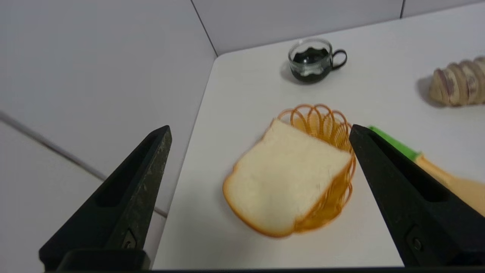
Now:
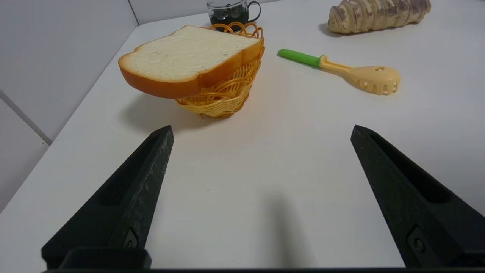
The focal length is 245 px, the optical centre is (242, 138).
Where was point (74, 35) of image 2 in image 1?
[172, 108]
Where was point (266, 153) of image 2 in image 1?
out of view
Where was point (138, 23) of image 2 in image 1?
[216, 54]
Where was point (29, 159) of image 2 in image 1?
[155, 235]
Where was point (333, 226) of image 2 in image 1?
out of view
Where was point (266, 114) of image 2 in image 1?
[352, 226]
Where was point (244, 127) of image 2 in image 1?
[329, 239]
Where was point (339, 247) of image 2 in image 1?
out of view
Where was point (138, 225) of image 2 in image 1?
on the gripper
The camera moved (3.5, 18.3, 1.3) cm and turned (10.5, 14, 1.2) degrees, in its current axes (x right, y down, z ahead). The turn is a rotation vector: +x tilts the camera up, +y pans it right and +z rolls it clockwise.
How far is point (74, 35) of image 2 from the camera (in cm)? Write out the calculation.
Match in image 1: (172, 108)
Lens distortion: small
Corrected for the turn = (172, 108) rotated by (-10.5, -14, -1.2) degrees = (101, 155)
Disparity in y = 155 - 35 = 120 px
Pixels from centre = 155 - 138 = 17 px
Depth = (focal length × move down - pixels from centre × move ahead) / disparity = (245 × 18.3 - 17 × 1.3) / 120 = (4483.5 - 22.1) / 120 = 4461.4 / 120 = 37.2 cm
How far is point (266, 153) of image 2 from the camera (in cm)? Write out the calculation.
Match in image 1: out of view, so can't triangulate
Estimated depth ≈ 23.6 cm
